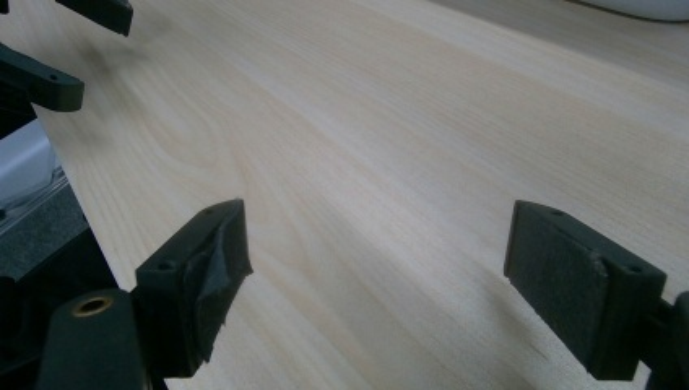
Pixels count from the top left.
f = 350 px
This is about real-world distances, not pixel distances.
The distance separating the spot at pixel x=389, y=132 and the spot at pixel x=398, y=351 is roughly 3.6 inches.
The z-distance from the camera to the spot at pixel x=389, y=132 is 6.3 inches.
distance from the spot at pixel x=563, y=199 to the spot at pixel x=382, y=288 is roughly 2.9 inches
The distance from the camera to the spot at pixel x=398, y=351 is 4.5 inches.
